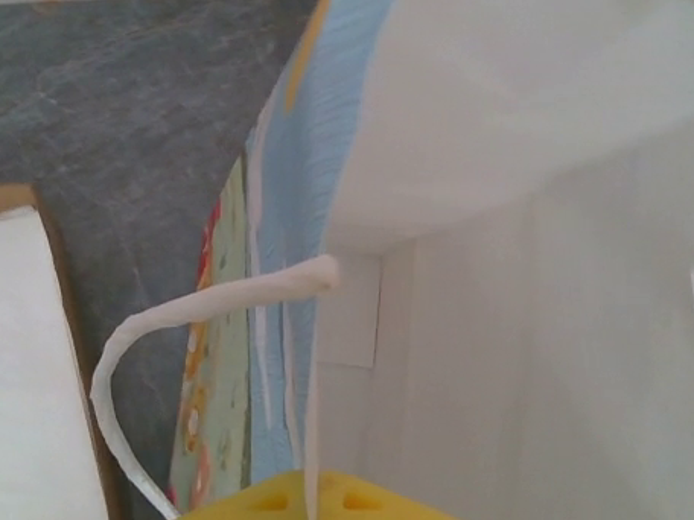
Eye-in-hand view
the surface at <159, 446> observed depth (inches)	13.1
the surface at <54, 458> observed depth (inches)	11.4
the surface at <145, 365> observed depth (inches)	13.5
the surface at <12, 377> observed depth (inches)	11.6
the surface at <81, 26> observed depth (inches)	15.3
